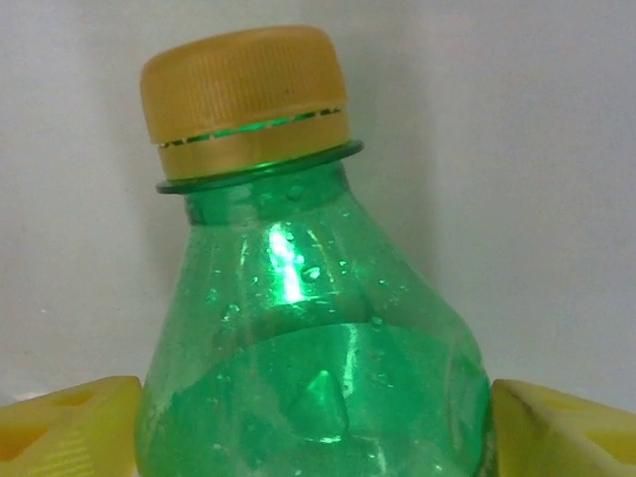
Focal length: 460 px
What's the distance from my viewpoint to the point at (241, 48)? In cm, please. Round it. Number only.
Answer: 7
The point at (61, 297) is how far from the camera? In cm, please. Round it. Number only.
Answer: 11
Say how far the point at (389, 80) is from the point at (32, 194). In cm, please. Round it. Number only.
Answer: 8
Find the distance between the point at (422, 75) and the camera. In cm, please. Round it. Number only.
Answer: 10
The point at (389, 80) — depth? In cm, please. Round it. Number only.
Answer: 10
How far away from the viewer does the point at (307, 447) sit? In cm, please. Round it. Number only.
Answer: 6
